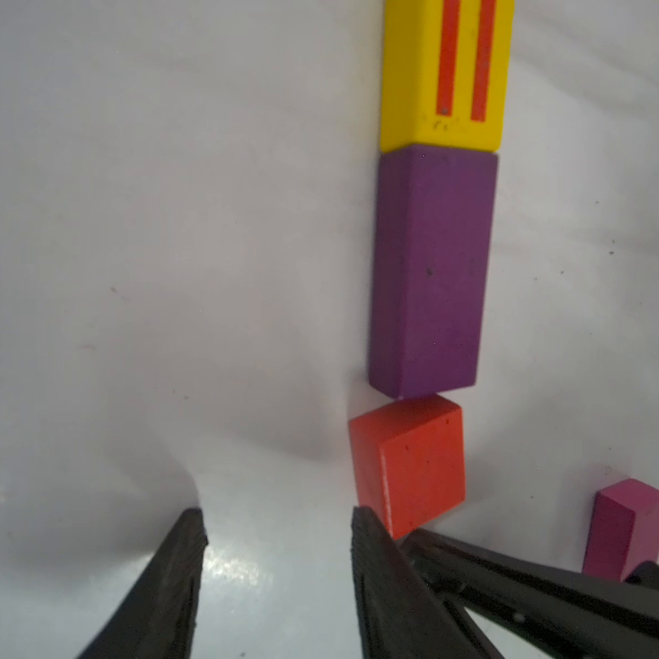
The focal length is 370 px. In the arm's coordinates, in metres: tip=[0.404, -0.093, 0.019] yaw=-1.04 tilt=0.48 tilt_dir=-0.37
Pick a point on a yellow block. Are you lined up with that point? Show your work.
Yellow block: pixel (446, 49)
Spot straight below the gripper: (266, 508)
Gap right in the image ≈ 0.037 m
Gap up in the image ≈ 0.108 m
Image right, in the arm's axes = (cos(yaw), sin(yaw)) = (cos(-1.04), sin(-1.04)) = (0.506, -0.862)
Image up, in the arm's axes = (-sin(yaw), cos(yaw)) = (0.862, 0.506)
Move = gap right × image right + gap up × image up = 0.037 × (0.506, -0.862) + 0.108 × (0.862, 0.506) = (0.112, 0.023) m
Goal = tip + move = (0.404, -0.093) + (0.112, 0.023) = (0.516, -0.070) m
Distance to move = √(0.112² + 0.023²) = 0.114 m
Lined up (within 0.02 m)? 0.114 ≥ 0.02, so no
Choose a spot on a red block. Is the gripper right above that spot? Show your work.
Red block: pixel (406, 440)
Spot straight below the gripper: (266, 508)
Gap right in the image ≈ 0.033 m
Gap up in the image ≈ 0.020 m
Image right, in the arm's axes = (cos(yaw), sin(yaw)) = (cos(-1.04), sin(-1.04)) = (0.506, -0.862)
Image up, in the arm's axes = (-sin(yaw), cos(yaw)) = (0.862, 0.506)
Move = gap right × image right + gap up × image up = 0.033 × (0.506, -0.862) + 0.020 × (0.862, 0.506) = (0.034, -0.018) m
Goal = tip + move = (0.404, -0.093) + (0.034, -0.018) = (0.438, -0.111) m
Distance to move = √(0.034² + (-0.018)²) = 0.038 m
Lined up (within 0.02 m)? 0.038 ≥ 0.02, so no
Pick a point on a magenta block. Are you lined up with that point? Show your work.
Magenta block: pixel (629, 518)
Spot straight below the gripper: (266, 508)
Gap right in the image ≈ 0.159 m
Gap up in the image ≈ -0.039 m
Image right, in the arm's axes = (cos(yaw), sin(yaw)) = (cos(-1.04), sin(-1.04)) = (0.506, -0.862)
Image up, in the arm's axes = (-sin(yaw), cos(yaw)) = (0.862, 0.506)
Move = gap right × image right + gap up × image up = 0.159 × (0.506, -0.862) + (-0.039) × (0.862, 0.506) = (0.047, -0.157) m
Goal = tip + move = (0.404, -0.093) + (0.047, -0.157) = (0.451, -0.250) m
Distance to move = √(0.047² + (-0.157)²) = 0.164 m
Lined up (within 0.02 m)? 0.164 ≥ 0.02, so no
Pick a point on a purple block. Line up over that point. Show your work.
Purple block: pixel (435, 182)
Spot straight below the gripper: (266, 508)
Gap right in the image ≈ 0.036 m
Gap up in the image ≈ 0.082 m
Image right, in the arm's axes = (cos(yaw), sin(yaw)) = (cos(-1.04), sin(-1.04)) = (0.506, -0.862)
Image up, in the arm's axes = (-sin(yaw), cos(yaw)) = (0.862, 0.506)
Move = gap right × image right + gap up × image up = 0.036 × (0.506, -0.862) + 0.082 × (0.862, 0.506) = (0.089, 0.010) m
Goal = tip + move = (0.404, -0.093) + (0.089, 0.010) = (0.493, -0.083) m
Distance to move = √(0.089² + 0.010²) = 0.090 m
Lined up already (within 0.02 m)? 0.090 ≥ 0.02, so no
